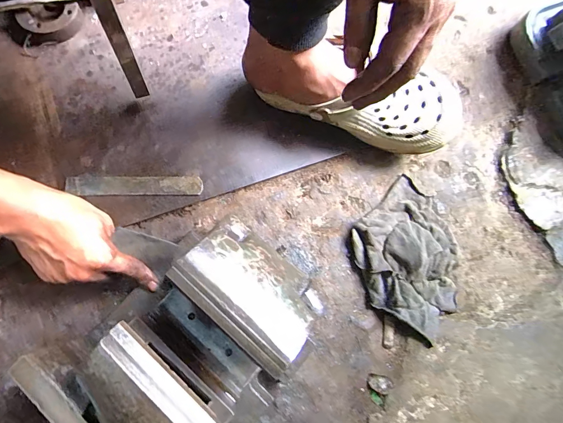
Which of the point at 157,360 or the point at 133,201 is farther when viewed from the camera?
the point at 133,201

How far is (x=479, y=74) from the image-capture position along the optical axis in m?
0.501

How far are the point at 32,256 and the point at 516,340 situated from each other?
1.725 feet

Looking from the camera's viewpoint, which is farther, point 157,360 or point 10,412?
point 10,412

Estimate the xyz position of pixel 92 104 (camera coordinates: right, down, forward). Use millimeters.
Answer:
(-255, -145, 433)

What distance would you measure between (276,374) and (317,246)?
0.218 m

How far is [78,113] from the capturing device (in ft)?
1.402

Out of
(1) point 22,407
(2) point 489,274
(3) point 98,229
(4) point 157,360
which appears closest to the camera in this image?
(4) point 157,360

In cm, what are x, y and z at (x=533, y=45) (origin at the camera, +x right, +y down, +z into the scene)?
(34.3, -22.7, 49.4)

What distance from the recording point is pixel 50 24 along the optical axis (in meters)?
0.440

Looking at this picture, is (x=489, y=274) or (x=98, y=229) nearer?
(x=98, y=229)

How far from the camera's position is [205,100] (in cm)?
45.7

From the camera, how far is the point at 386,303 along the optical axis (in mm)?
405

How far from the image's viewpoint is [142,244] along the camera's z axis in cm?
35.3

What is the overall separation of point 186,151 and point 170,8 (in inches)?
9.24

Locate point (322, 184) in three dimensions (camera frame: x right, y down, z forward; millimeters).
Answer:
(51, -35, 445)

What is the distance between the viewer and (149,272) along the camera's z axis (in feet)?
1.186

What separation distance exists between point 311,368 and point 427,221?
0.221 m

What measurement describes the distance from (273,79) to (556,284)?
16.34 inches

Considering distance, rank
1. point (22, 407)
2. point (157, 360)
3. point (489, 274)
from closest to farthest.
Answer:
1. point (157, 360)
2. point (22, 407)
3. point (489, 274)

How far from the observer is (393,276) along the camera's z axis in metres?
0.401

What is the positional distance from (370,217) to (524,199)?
196mm

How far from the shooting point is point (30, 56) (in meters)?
0.437
